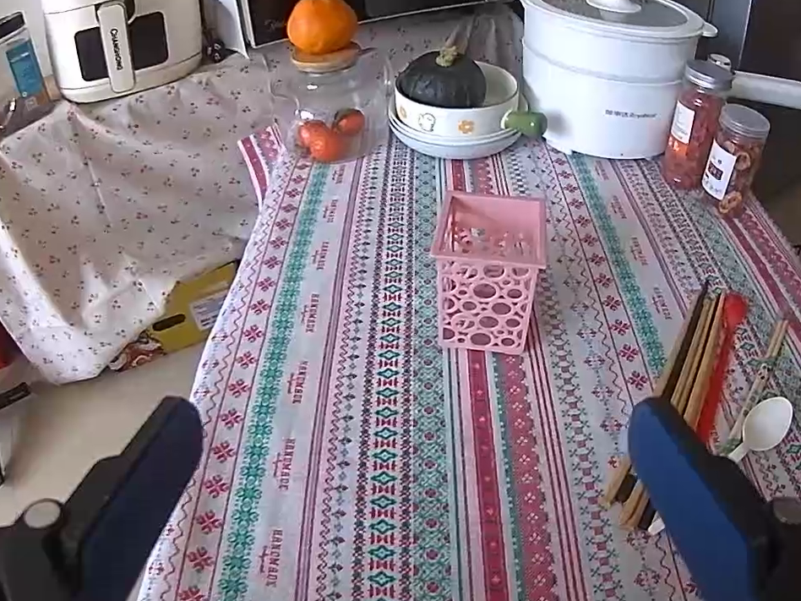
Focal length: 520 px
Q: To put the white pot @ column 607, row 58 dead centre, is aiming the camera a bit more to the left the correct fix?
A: no
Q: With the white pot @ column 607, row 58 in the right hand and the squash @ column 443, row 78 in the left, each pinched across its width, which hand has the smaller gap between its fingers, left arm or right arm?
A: left arm
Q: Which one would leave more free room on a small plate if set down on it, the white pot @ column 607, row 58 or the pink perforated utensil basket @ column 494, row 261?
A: the pink perforated utensil basket
